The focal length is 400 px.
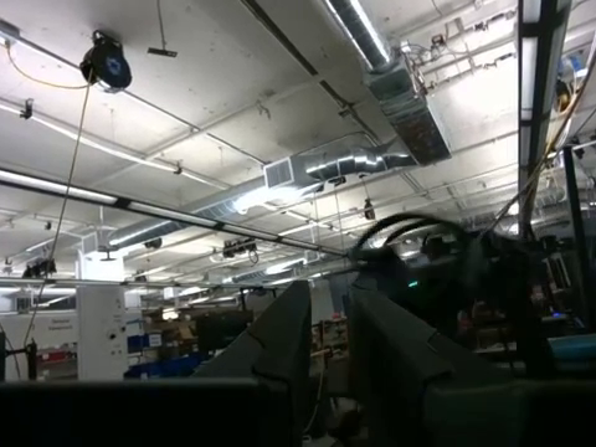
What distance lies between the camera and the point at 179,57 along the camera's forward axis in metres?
2.62

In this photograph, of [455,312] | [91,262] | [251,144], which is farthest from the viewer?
[91,262]

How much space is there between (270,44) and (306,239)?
315.8cm

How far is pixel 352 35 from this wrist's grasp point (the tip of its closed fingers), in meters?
2.37

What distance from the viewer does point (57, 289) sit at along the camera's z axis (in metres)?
5.22

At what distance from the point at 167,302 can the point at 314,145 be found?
10.186 feet

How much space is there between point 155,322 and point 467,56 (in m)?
4.80

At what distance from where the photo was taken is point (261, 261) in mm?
5550

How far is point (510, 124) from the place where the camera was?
3865 mm

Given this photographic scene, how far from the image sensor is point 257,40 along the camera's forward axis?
2.59 meters

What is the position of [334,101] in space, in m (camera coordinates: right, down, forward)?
(0.302, -1.010, 3.336)

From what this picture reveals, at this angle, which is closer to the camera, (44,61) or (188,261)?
(44,61)

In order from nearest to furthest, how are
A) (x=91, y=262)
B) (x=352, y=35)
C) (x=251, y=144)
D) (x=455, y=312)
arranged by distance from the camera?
1. (x=455, y=312)
2. (x=352, y=35)
3. (x=251, y=144)
4. (x=91, y=262)

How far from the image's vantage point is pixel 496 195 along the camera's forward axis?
5.14 metres

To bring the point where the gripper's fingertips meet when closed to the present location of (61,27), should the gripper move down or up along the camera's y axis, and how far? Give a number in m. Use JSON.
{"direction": "up", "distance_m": 1.141}

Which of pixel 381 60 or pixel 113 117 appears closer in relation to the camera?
pixel 381 60

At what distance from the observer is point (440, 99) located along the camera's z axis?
333.6cm

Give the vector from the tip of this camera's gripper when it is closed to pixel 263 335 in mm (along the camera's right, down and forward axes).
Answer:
(-14, 0, -38)

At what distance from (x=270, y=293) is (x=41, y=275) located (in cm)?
294.4

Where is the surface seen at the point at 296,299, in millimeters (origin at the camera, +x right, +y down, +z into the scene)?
(0, 17, 88)

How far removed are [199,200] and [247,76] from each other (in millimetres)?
1921

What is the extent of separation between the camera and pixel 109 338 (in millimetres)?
5275

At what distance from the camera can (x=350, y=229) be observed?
18.122 ft

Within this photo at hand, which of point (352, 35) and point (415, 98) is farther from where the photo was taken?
point (415, 98)

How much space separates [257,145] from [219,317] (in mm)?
2067

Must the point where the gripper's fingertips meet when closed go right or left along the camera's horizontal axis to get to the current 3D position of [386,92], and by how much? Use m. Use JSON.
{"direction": "right", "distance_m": 0.591}

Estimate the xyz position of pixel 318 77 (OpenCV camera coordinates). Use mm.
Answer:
(152, -1087, 3007)
